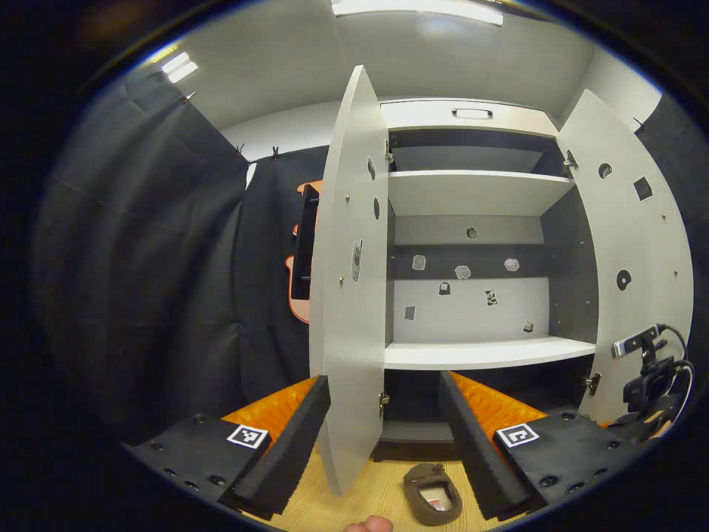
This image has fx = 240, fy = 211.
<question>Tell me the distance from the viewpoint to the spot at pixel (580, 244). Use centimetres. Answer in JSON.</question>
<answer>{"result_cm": 42.3}</answer>
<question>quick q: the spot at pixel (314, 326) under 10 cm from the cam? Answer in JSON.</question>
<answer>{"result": false}</answer>
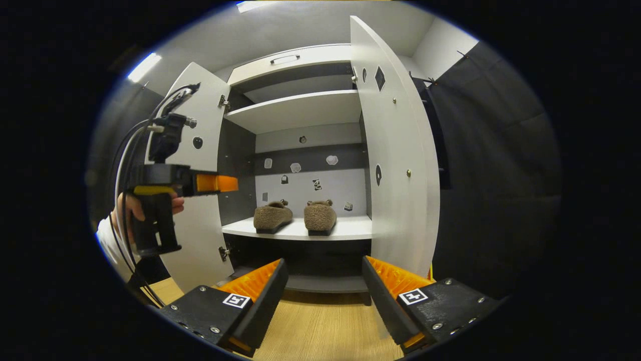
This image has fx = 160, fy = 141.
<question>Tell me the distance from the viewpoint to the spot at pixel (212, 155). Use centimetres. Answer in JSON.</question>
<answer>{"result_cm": 41.4}</answer>
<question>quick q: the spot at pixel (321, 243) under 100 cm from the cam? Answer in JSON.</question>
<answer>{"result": true}</answer>
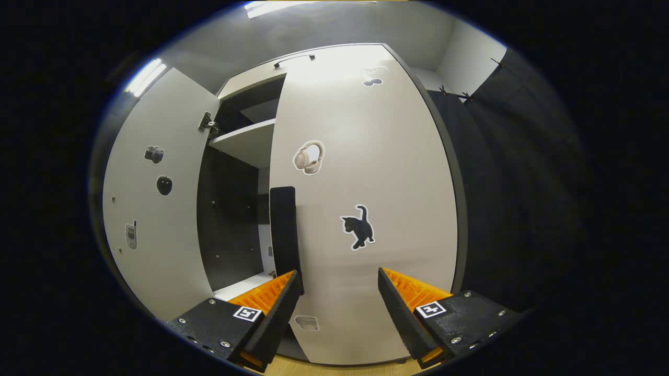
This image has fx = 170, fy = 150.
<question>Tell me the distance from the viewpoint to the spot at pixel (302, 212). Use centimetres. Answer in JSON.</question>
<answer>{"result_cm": 20.4}</answer>
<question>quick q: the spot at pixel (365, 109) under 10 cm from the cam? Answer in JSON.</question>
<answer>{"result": false}</answer>
